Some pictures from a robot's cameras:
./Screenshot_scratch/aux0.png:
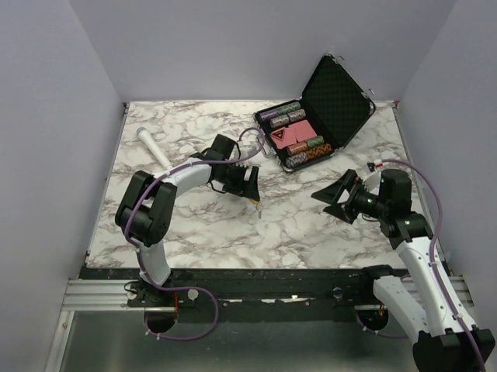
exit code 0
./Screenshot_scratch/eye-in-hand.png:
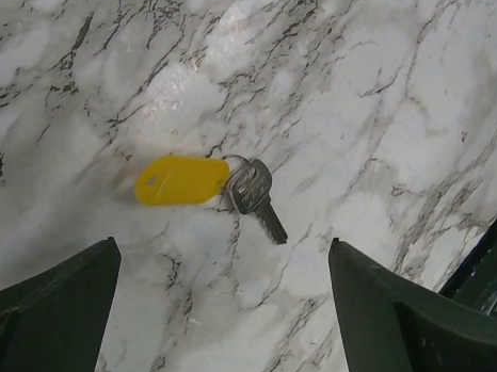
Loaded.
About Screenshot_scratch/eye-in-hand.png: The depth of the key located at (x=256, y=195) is 20.0 centimetres.
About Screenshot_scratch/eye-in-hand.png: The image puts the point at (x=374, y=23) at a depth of 21.2 centimetres.
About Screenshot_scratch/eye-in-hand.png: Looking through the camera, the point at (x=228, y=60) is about 17.4 centimetres away.
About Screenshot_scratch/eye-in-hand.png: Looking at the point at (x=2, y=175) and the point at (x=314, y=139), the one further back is the point at (x=314, y=139).
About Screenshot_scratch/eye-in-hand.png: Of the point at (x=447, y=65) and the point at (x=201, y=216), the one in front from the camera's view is the point at (x=201, y=216).
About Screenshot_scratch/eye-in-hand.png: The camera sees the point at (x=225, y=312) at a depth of 21.2 centimetres.
